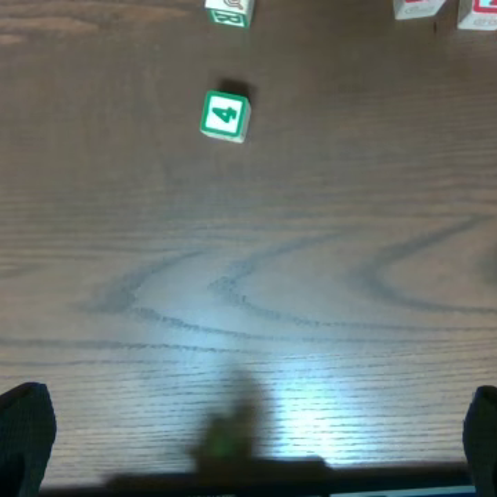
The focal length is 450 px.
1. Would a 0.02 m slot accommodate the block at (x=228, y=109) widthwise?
No.
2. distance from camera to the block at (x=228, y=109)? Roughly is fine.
0.32 m.
